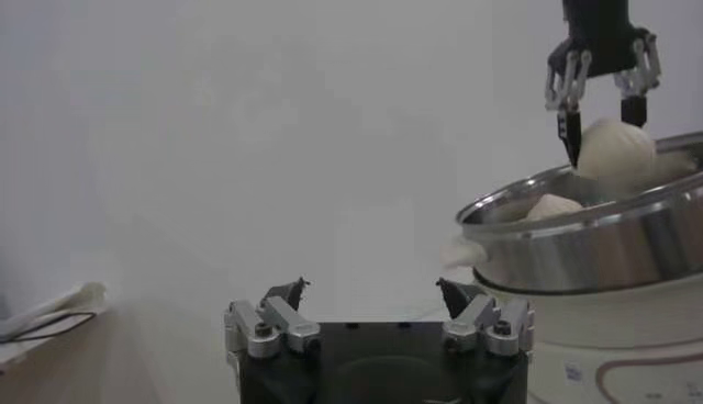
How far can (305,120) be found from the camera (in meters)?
0.681

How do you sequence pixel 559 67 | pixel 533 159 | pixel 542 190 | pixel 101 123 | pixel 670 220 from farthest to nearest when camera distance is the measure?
1. pixel 533 159
2. pixel 101 123
3. pixel 542 190
4. pixel 559 67
5. pixel 670 220

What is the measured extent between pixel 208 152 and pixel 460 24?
539mm

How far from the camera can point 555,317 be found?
349 mm

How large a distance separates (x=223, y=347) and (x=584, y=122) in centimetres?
85.5

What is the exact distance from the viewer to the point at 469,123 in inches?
28.26

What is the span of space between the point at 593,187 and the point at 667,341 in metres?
0.253

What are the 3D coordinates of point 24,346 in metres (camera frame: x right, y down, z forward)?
(-0.449, 0.195, 0.490)

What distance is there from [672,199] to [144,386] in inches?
32.49

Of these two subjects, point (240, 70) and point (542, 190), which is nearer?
point (542, 190)

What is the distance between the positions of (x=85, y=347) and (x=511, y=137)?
902 millimetres

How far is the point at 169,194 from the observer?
0.655 m

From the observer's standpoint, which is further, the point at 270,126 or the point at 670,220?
the point at 270,126

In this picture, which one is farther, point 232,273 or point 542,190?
point 232,273

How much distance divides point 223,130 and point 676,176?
0.677 meters

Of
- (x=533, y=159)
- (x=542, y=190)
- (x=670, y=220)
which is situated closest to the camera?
(x=670, y=220)

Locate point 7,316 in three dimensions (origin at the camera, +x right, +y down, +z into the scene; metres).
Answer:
(-0.599, 0.195, 0.620)

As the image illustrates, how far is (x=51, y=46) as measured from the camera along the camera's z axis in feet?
2.008

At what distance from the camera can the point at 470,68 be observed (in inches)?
27.87

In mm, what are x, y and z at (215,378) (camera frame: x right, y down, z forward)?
(-263, 333, 685)

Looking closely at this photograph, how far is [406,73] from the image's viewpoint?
696mm

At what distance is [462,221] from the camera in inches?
18.37

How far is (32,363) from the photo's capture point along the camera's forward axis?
2.034 feet
